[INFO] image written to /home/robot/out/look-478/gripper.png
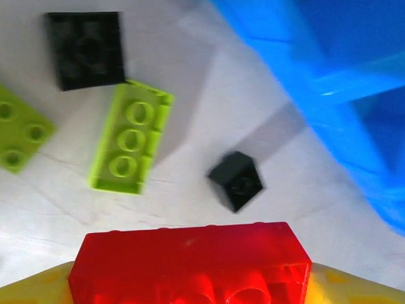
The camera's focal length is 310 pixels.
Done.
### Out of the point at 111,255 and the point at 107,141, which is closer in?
point at 111,255

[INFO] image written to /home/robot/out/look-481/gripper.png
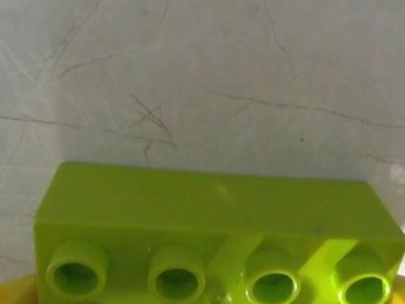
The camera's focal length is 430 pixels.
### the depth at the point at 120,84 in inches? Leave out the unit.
3.1

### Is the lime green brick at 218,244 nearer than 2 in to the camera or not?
No

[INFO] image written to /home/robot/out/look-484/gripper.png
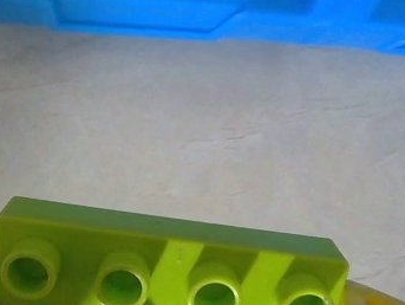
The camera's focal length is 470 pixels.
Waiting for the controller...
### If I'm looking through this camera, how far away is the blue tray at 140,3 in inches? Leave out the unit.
6.7

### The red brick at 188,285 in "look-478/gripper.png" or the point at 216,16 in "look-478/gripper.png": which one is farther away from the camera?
point at 216,16 in "look-478/gripper.png"

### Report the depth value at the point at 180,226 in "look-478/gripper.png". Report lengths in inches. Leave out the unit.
9.2

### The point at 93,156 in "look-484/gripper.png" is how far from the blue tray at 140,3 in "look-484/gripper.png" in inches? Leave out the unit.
3.0

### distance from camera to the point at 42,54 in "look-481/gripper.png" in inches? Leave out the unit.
3.0

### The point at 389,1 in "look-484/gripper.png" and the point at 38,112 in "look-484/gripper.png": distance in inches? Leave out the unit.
6.2

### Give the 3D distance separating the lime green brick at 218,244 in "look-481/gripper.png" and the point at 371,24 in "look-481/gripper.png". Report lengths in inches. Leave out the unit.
1.8

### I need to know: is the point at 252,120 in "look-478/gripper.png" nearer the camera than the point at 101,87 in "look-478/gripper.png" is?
No

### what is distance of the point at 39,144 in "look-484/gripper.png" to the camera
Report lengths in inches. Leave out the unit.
8.1

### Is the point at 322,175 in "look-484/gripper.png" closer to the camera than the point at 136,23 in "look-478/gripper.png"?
No

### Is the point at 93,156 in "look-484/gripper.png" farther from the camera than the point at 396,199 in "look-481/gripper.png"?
Yes

